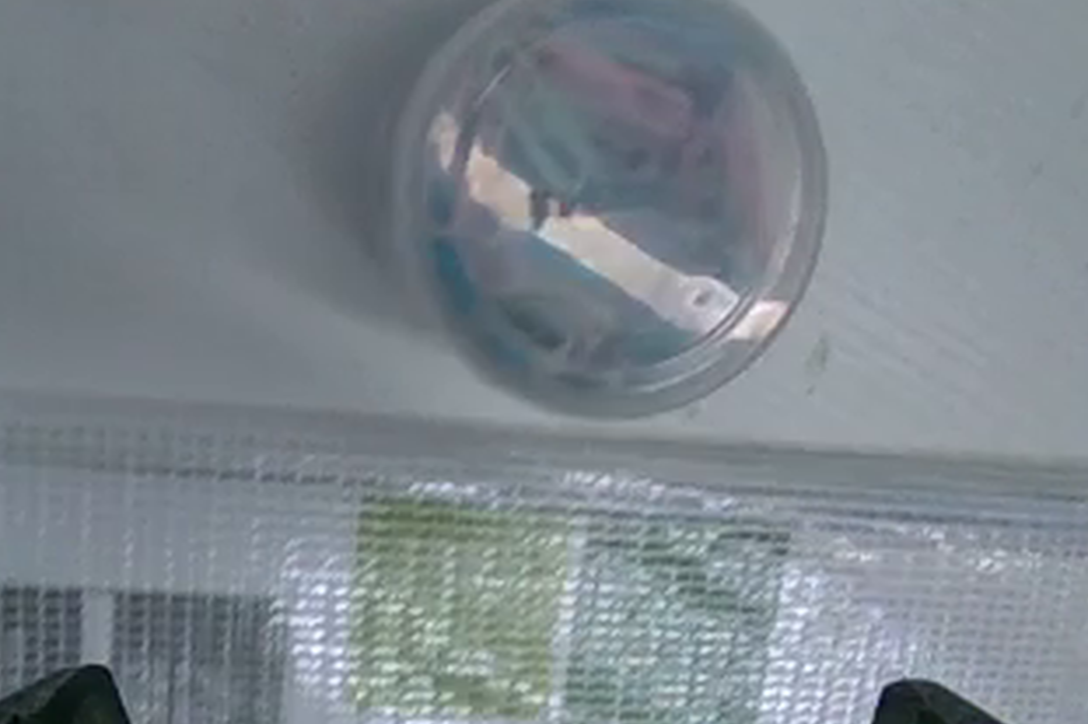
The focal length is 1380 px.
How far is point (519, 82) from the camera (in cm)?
17.7
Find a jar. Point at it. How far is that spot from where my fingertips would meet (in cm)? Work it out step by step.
Where the fingertips would meet: pixel (490, 706), depth ~ 14.9 cm
Jar: pixel (610, 190), depth ~ 18.5 cm
Ahead = object depth - fingertip depth = 18.5 - 14.9 = 3.6 cm
Right of the fingertips ~ 1.5 cm
Down from the fingertips ~ -6.5 cm
Total distance = sqrt(ahead**2 + right**2 + down**2) = sqrt(3.6**2 + 1.5**2 + (-6.5)**2) = 7.6 cm
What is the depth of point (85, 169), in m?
0.217
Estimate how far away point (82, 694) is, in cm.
14.2
